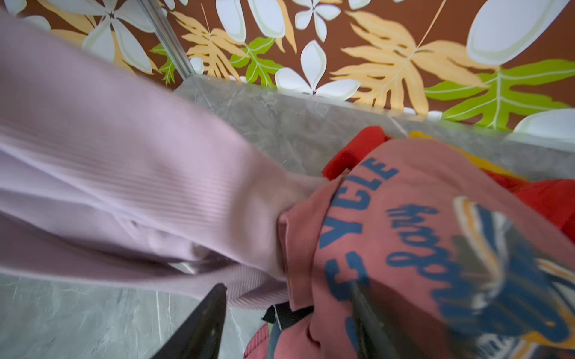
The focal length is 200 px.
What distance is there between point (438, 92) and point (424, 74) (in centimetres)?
4.2

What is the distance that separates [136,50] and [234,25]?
0.317 m

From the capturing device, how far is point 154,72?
2.078 feet

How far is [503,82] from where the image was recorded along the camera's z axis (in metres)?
0.316

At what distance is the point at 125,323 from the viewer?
11.77 inches

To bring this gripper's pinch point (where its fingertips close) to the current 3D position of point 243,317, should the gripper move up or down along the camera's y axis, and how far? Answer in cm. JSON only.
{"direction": "down", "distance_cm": 12.6}

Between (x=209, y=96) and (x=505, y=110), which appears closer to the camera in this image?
(x=505, y=110)

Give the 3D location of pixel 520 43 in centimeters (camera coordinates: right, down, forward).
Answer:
(32.0, -17.4, 27.6)

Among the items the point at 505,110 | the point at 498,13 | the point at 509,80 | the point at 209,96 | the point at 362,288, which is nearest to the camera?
the point at 362,288

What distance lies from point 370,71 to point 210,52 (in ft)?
1.518

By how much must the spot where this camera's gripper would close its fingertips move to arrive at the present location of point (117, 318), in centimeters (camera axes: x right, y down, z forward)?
(-25.7, 14.8, 21.1)

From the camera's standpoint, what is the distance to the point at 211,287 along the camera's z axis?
11.7cm

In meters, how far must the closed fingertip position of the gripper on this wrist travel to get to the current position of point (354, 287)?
0.032

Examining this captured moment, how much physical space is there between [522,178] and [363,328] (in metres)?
0.401

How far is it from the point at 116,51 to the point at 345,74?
602 millimetres

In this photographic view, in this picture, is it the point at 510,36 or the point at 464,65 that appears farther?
the point at 464,65

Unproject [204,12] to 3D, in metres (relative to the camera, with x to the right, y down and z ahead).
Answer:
(-0.207, -0.390, 0.505)

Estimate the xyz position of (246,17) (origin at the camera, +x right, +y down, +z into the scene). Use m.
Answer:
(-0.093, -0.343, 0.458)

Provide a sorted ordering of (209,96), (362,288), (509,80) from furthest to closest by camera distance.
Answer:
(209,96) > (509,80) > (362,288)

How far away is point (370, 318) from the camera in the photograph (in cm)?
6.8

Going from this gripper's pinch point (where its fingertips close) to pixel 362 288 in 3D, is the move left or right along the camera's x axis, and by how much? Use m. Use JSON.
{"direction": "right", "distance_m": 0.033}

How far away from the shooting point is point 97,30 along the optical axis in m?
0.497

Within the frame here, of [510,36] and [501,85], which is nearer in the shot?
[510,36]

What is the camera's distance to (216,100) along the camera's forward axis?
21.97 inches

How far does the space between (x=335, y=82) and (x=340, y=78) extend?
1.7 cm

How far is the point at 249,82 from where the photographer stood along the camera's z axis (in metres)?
0.612

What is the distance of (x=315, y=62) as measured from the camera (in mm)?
454
